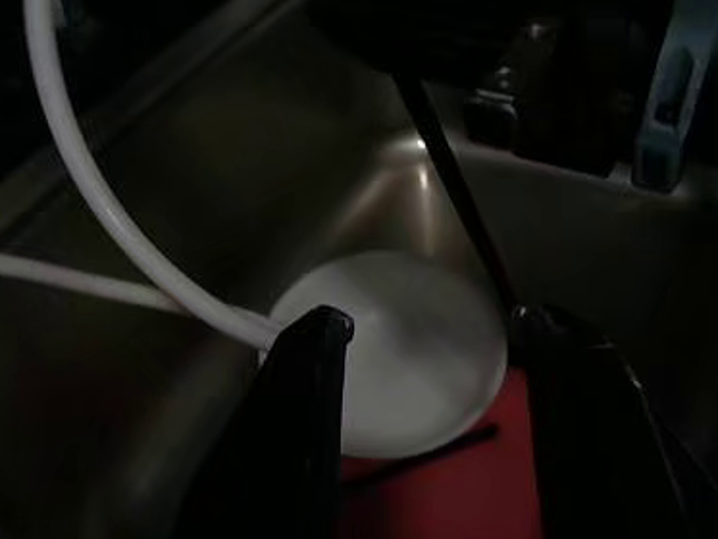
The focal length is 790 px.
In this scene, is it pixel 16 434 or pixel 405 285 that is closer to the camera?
pixel 16 434

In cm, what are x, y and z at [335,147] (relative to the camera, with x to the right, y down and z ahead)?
(-1.8, -9.3, 59.2)

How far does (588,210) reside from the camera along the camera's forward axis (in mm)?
558

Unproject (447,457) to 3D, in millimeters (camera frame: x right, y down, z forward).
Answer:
(52, 111, 465)

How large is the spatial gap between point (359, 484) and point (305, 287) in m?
0.13

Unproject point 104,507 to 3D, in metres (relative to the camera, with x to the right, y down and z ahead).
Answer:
(-0.141, 0.132, 0.441)

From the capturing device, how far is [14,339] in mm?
387

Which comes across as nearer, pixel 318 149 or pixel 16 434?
pixel 16 434

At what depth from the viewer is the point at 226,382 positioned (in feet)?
1.63

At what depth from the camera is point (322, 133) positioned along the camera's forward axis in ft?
1.87

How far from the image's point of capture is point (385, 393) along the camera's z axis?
1.604ft

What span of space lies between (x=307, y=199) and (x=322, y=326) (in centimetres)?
48.8

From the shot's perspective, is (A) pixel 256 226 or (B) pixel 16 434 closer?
(B) pixel 16 434

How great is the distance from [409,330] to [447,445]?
8.0cm

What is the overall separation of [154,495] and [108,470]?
3.1 cm

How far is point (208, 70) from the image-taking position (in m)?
0.49

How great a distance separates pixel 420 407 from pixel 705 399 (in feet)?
0.54

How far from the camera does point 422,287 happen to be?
524 mm

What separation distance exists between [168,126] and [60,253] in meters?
0.10

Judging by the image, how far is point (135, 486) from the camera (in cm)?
44.4

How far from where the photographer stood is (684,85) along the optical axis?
0.16 m
